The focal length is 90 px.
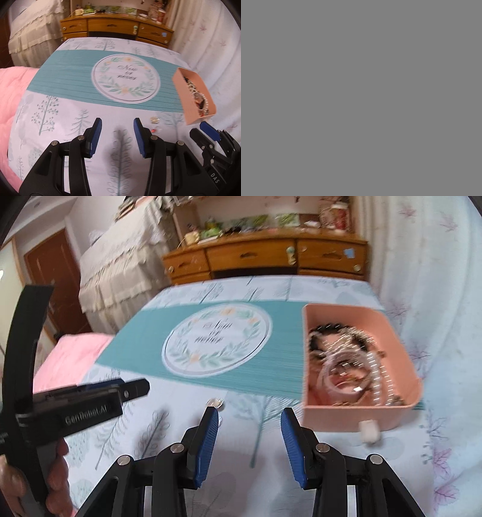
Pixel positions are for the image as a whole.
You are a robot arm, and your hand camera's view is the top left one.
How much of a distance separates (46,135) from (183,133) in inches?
12.46

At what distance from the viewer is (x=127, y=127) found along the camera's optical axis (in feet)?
0.58

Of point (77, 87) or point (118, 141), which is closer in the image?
point (118, 141)

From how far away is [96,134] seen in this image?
0.09 metres

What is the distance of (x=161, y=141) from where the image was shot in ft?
0.22

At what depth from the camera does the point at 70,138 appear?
15.0 cm

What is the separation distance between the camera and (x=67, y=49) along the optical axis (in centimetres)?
32.8

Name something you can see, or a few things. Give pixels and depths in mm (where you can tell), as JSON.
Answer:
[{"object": "wooden desk", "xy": [114, 28], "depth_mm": 723}, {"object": "tablecloth", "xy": [63, 114], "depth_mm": 176}, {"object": "pink tray", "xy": [182, 96], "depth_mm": 215}, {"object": "pink blanket", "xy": [10, 93]}]

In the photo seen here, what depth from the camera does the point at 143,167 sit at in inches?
5.14

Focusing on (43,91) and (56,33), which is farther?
(56,33)

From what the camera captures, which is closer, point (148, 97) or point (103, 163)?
point (103, 163)

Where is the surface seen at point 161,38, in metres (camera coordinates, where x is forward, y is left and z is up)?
(0.721, -0.436, 0.554)

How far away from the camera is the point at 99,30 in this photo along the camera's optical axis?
2.447 feet

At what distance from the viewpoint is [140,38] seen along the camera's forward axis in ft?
2.52

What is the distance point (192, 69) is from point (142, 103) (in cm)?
55.6

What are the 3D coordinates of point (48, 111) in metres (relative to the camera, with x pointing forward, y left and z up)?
(0.173, 0.166, -0.040)

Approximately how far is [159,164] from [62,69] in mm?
323

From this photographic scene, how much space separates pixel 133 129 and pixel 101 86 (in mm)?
126
